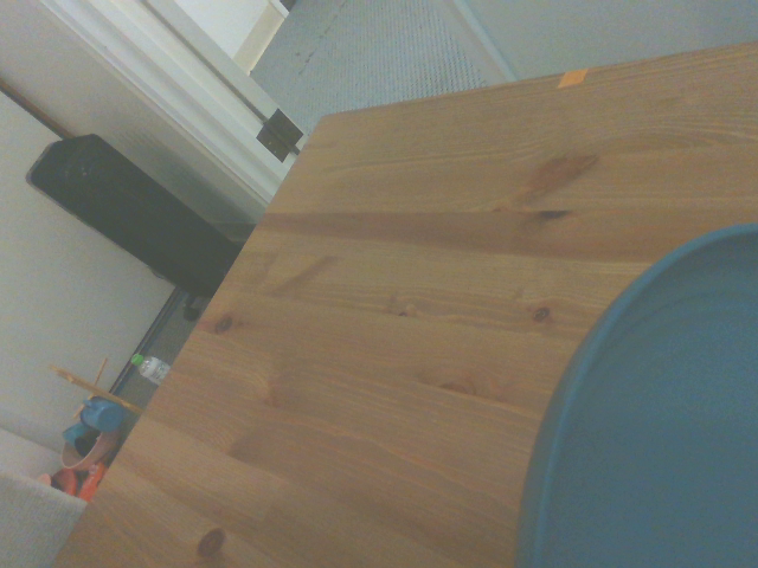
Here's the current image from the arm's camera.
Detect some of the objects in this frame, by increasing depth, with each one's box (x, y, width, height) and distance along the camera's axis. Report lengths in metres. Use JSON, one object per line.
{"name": "orange tape piece", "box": [558, 69, 31, 20], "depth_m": 0.556}
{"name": "black speaker", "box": [27, 135, 213, 162], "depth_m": 1.972}
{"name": "blue cup", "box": [81, 396, 45, 36], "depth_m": 2.103}
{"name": "plastic bottle", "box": [131, 354, 40, 32], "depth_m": 2.122}
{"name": "blue cup", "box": [63, 422, 29, 24], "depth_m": 2.213}

